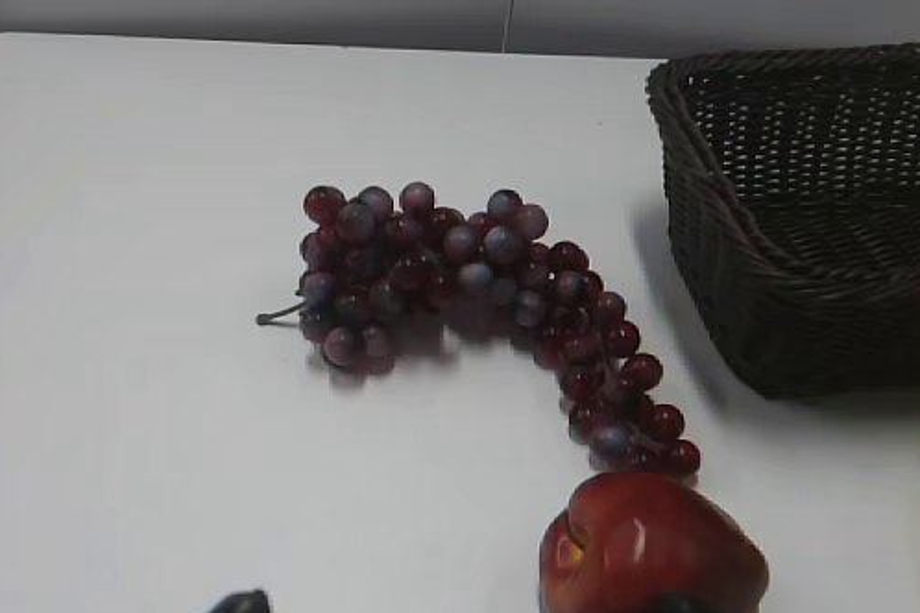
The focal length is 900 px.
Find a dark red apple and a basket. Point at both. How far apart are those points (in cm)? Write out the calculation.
Dark red apple: pixel (653, 556), depth ~ 32.7 cm
Basket: pixel (856, 277), depth ~ 37.8 cm
Gap in the image plane ~ 14.4 cm
Depth gap = 37.8 - 32.7 = 5.1 cm
Straight-line distance = sqrt(gap in the image plane**2 + depth gap**2) = sqrt(14.4**2 + 5.1**2) = 15.3 cm
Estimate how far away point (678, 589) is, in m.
0.325
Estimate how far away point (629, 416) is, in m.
0.430
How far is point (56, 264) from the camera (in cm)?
50.1
